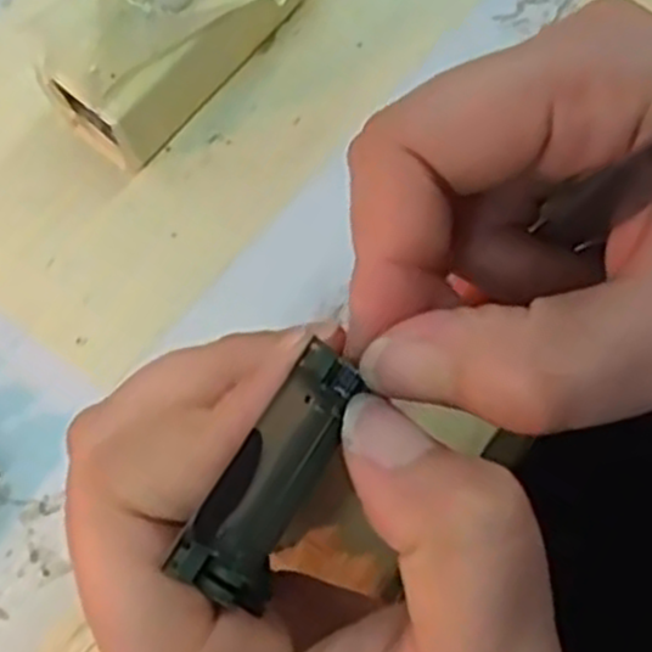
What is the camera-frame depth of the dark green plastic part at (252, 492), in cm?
15.1
